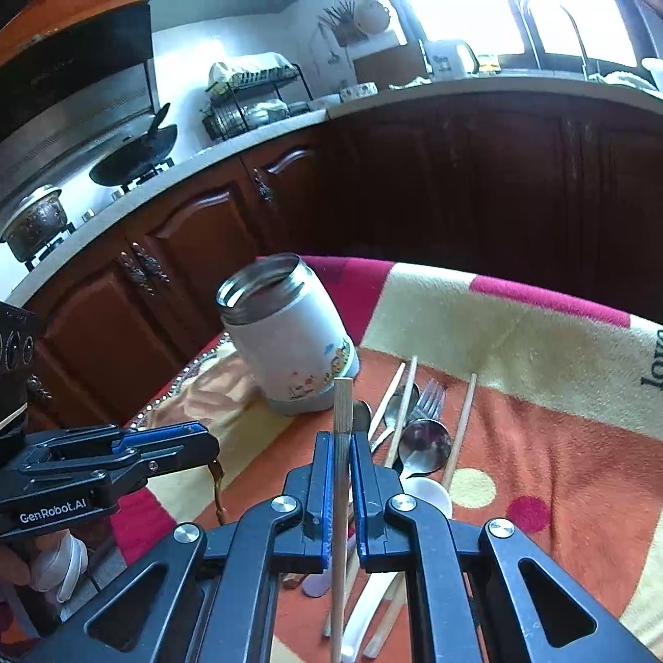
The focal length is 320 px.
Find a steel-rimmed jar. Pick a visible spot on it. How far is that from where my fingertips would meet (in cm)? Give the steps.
Where the fingertips would meet: at (336, 449), depth ≈ 12.9 cm
Steel-rimmed jar: at (281, 321), depth ≈ 24.0 cm
Ahead = object depth − fingertip depth = 24.0 − 12.9 = 11.1 cm
Right of the fingertips ≈ -4.2 cm
Down from the fingertips ≈ -6.9 cm
Total distance = √(ahead² + right² + down²) = √(11.1² + (-4.2)² + (-6.9)²) = 13.7 cm
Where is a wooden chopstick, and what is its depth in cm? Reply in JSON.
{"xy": [392, 613], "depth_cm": 15.5}
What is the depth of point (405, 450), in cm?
22.8
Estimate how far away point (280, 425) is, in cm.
30.6
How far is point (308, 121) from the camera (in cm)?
82.2
